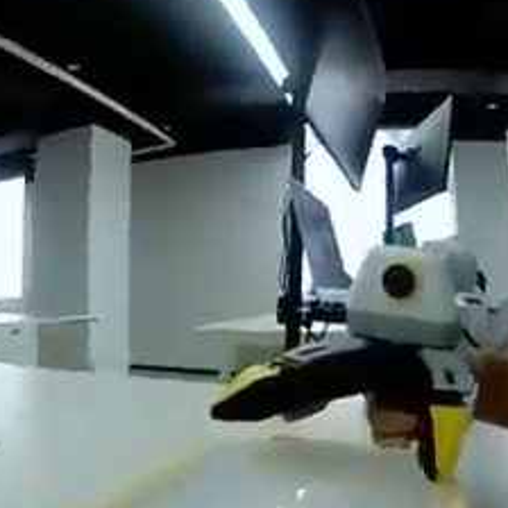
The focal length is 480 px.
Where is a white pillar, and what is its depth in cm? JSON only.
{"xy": [80, 175], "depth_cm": 429.0}
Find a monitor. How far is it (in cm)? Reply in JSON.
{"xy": [348, 85], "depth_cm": 86.1}
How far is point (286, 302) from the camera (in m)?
0.999
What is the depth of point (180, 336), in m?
5.343
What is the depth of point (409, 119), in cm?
419.4
